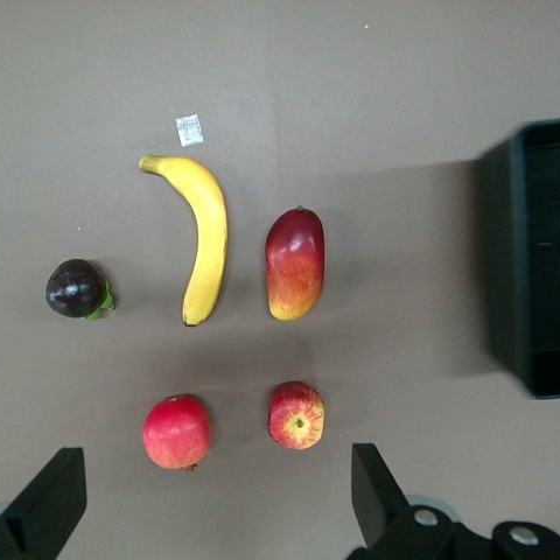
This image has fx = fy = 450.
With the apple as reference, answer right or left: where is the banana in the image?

left

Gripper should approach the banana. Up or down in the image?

up

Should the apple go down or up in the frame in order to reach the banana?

up

